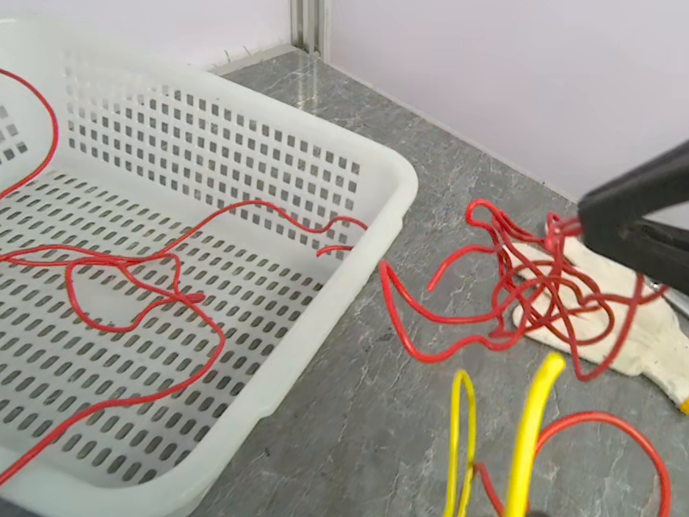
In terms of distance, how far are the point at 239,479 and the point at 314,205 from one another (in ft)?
0.601

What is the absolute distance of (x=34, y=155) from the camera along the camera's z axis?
51.7 cm

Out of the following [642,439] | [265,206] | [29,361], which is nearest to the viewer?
[642,439]

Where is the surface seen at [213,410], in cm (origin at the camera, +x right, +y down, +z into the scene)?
(-7.3, 8.6, 37.0)

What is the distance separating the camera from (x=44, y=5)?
0.552 m

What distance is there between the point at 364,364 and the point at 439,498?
103mm

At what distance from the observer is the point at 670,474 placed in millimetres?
336

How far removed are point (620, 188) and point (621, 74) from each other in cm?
44.3

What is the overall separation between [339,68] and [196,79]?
1.171 feet

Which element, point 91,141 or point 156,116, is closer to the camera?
point 156,116

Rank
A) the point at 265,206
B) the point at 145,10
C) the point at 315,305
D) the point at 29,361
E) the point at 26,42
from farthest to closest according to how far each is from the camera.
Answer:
the point at 145,10 > the point at 26,42 > the point at 265,206 > the point at 29,361 > the point at 315,305

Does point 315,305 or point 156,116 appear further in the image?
point 156,116

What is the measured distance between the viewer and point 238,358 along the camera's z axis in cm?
39.5

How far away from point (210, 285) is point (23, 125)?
0.660 feet

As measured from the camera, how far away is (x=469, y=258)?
0.473 meters

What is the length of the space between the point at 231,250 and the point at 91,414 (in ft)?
0.464

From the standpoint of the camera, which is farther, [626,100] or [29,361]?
[626,100]

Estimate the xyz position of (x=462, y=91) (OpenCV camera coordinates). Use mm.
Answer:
(146, -191, 647)

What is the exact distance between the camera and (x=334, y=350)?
0.407 meters

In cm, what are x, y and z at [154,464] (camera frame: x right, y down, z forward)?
(-9.8, 10.6, 34.7)

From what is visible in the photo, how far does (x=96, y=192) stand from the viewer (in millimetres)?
501

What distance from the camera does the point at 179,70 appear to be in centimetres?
44.6

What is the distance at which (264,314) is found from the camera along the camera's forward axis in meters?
0.419
